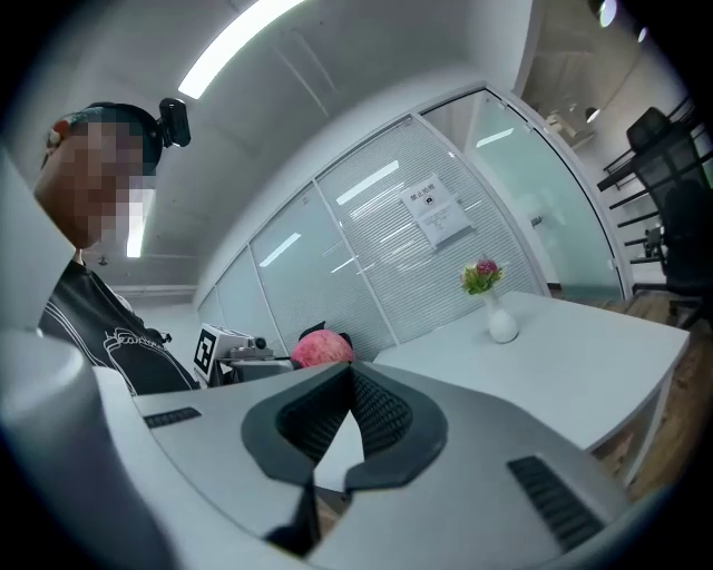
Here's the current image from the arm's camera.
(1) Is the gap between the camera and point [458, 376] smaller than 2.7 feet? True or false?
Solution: True
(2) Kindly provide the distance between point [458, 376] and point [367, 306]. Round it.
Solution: 3 feet
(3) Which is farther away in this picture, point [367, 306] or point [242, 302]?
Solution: Point [242, 302]
